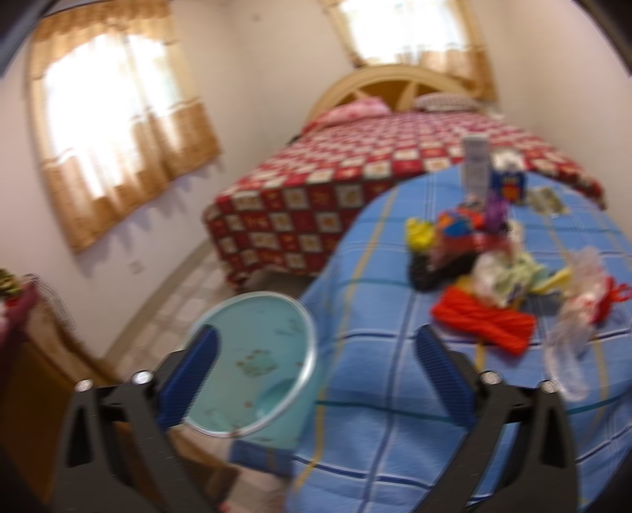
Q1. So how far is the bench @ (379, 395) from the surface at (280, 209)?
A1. About 81 centimeters

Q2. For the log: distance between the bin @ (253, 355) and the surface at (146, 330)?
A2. About 144 centimeters

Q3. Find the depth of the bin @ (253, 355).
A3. About 43 centimeters

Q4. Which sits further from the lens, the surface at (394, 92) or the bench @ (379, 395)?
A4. The surface at (394, 92)

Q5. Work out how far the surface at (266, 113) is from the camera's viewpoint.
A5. About 258 centimeters

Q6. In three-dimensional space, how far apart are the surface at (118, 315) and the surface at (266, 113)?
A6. About 267 centimeters

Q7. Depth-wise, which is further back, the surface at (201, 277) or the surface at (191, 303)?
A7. The surface at (201, 277)

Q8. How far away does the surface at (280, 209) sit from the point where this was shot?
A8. About 91 centimeters

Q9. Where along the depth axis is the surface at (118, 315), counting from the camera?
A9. About 121 centimeters

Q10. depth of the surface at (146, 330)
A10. About 135 centimeters

